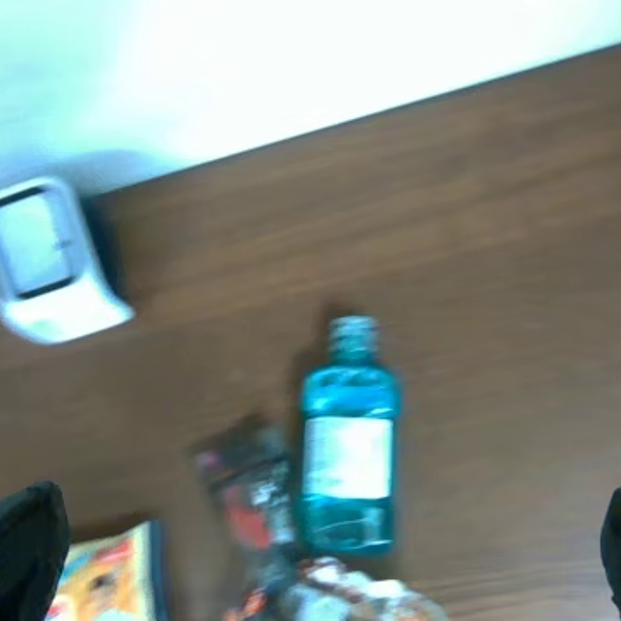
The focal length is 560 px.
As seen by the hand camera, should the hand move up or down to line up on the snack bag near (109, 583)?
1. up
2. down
2. down

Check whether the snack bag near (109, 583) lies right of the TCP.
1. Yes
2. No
2. No

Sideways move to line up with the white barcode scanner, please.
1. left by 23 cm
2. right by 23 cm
1. left by 23 cm

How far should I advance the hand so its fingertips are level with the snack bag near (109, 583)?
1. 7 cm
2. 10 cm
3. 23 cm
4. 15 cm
3. 23 cm

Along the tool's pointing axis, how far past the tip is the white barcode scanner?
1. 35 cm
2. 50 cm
1. 35 cm

